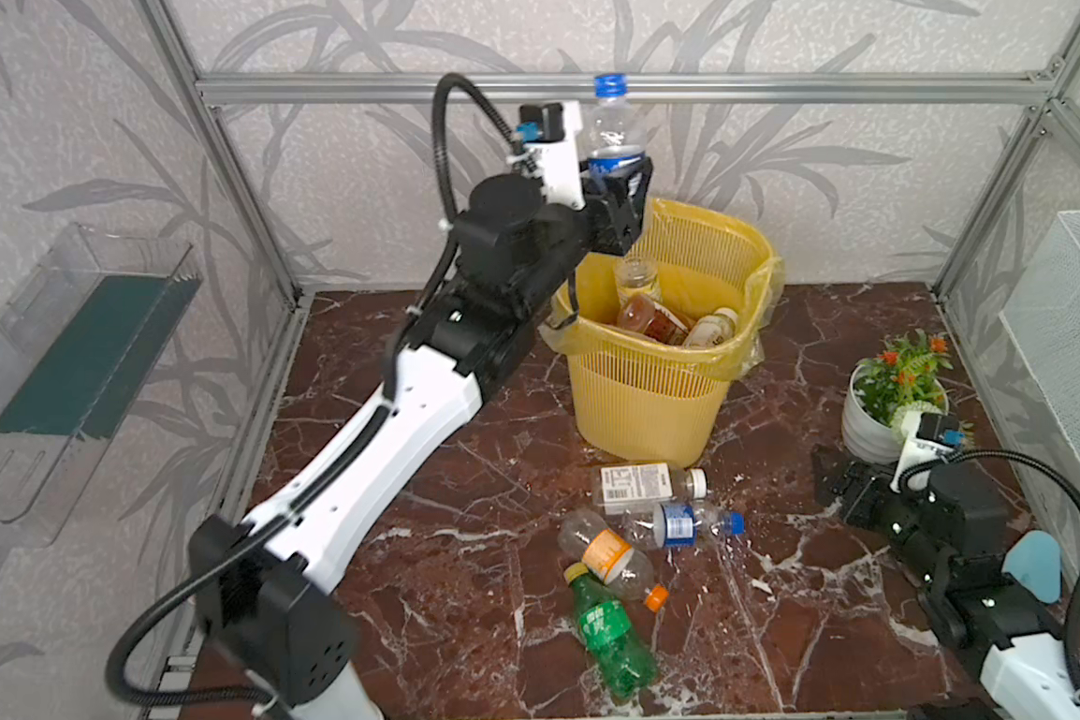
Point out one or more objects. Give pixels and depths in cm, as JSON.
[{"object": "orange white milk tea bottle", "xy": [712, 330], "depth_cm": 93.1}, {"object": "green soda bottle", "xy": [630, 671], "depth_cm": 77.3}]
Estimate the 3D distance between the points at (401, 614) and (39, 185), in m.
0.625
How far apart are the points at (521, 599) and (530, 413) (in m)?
0.289
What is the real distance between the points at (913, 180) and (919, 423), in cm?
54.4
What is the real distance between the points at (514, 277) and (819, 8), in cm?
63.7
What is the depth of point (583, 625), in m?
0.815
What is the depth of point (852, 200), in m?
1.142
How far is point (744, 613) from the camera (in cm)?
87.2
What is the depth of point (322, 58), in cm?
94.7
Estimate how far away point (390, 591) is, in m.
0.889
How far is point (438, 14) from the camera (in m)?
0.902
